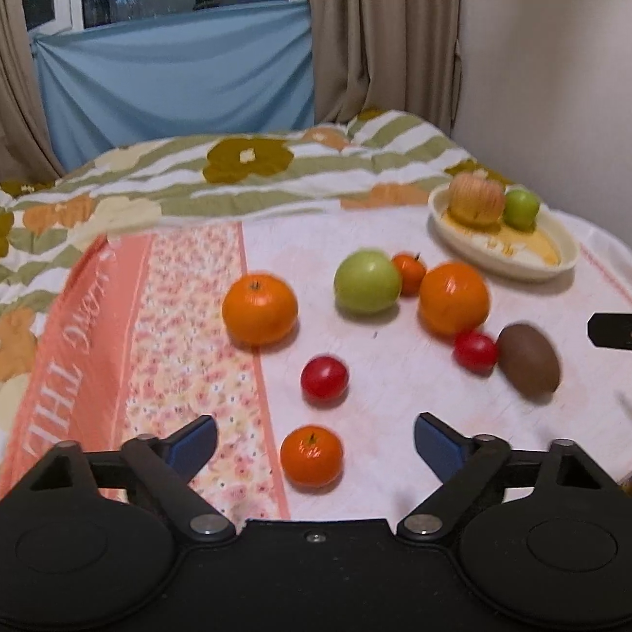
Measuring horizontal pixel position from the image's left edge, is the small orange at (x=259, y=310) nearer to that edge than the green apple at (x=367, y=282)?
yes
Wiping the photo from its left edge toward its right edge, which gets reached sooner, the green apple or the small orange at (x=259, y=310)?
the small orange
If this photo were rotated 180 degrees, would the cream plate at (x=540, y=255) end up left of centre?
yes
